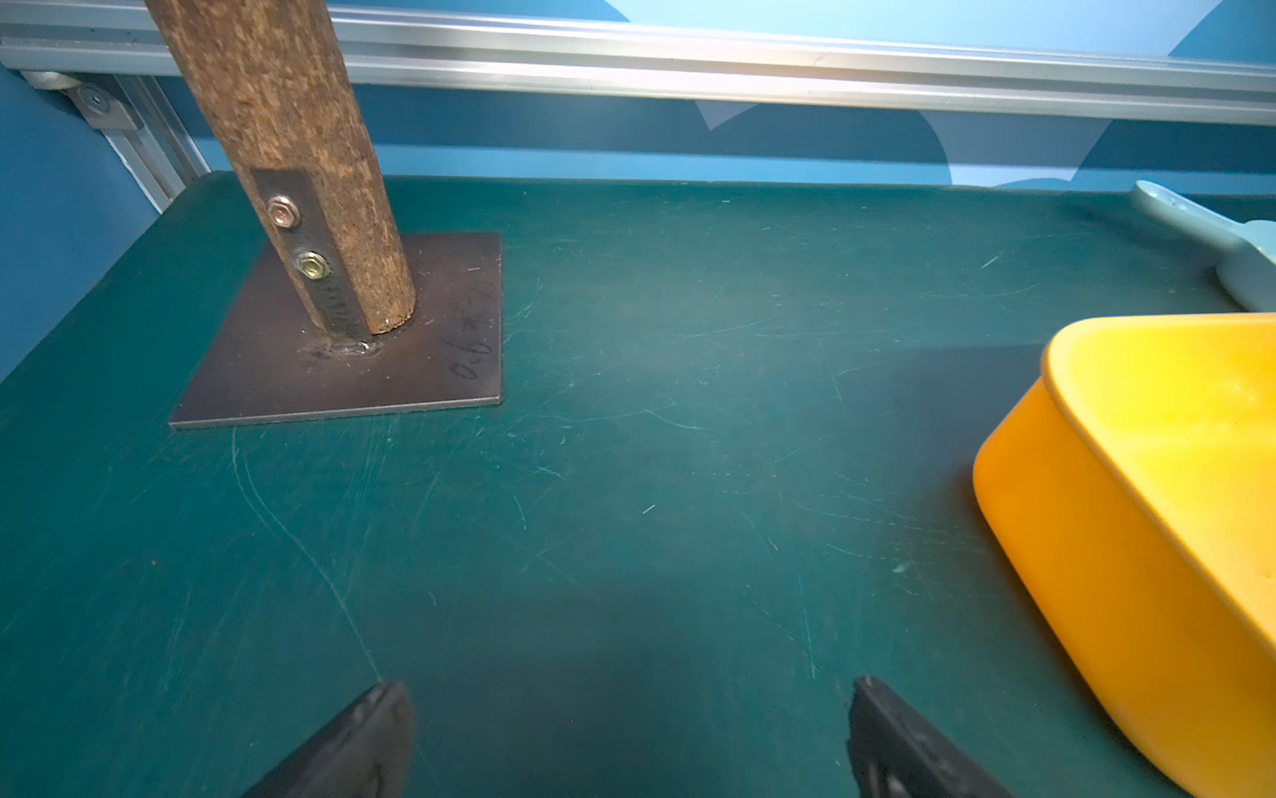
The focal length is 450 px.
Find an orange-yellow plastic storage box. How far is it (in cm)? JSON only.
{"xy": [1127, 467], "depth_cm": 13.0}
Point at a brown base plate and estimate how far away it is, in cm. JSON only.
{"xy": [272, 375], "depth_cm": 21.0}
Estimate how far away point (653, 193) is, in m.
0.340
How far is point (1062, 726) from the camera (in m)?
0.149
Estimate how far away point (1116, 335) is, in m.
0.174
